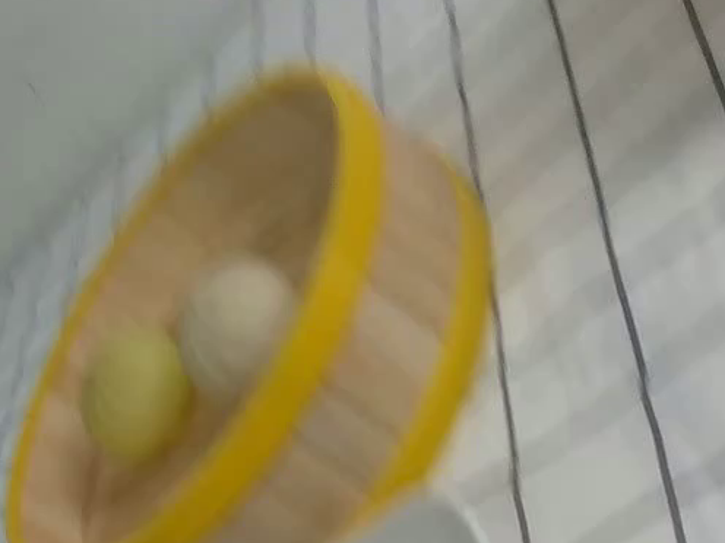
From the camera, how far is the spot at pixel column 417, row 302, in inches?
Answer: Around 16.1 in.
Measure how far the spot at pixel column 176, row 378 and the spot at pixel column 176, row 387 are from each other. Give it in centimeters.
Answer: Around 0.3 cm.
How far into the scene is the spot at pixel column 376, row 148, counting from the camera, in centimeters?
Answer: Around 43.3 cm.
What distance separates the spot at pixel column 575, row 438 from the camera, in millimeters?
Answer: Around 364 mm.
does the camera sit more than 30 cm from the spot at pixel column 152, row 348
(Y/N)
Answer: Y.
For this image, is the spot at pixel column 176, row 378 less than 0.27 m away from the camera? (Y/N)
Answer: N.
